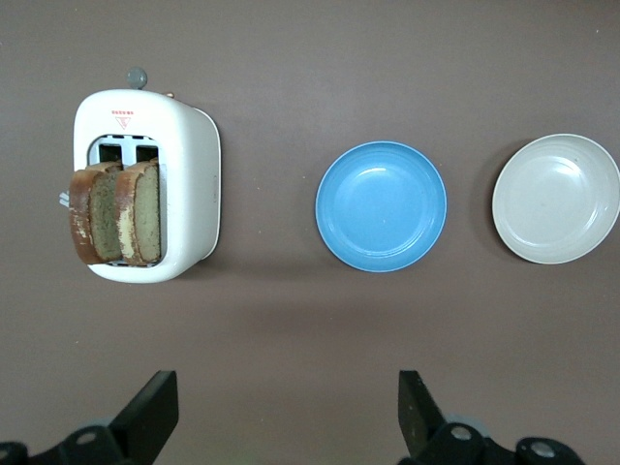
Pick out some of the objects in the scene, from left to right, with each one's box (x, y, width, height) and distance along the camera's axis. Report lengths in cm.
bread slice: [69, 162, 53, 102]; 36.6 cm
white toaster: [74, 89, 147, 194]; 41.2 cm
bread slice: [115, 161, 46, 104]; 36.7 cm
blue plate: [316, 141, 131, 131]; 58.4 cm
white plate: [492, 134, 128, 130]; 58.1 cm

